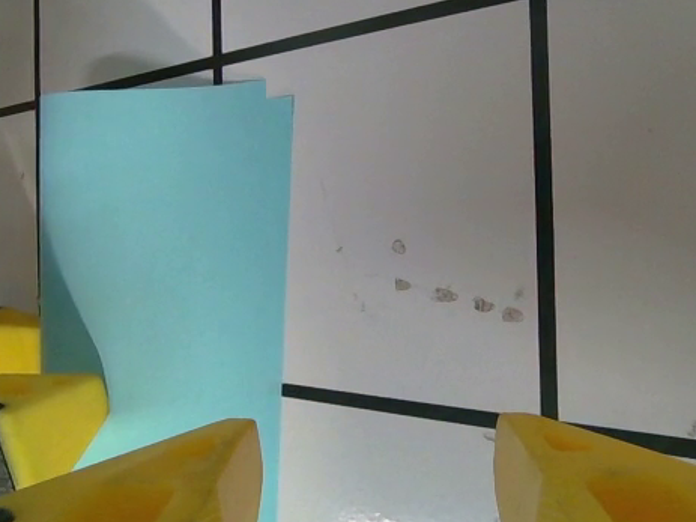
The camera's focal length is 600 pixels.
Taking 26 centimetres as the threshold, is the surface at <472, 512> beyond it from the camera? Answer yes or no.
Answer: no
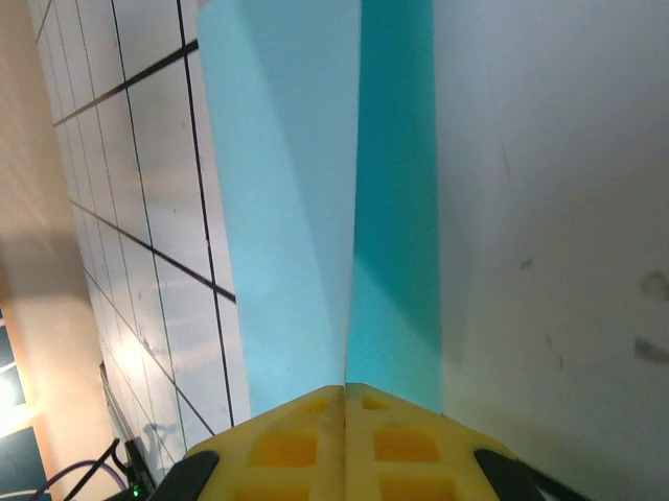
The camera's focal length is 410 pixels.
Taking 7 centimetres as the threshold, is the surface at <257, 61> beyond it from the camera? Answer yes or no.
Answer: yes
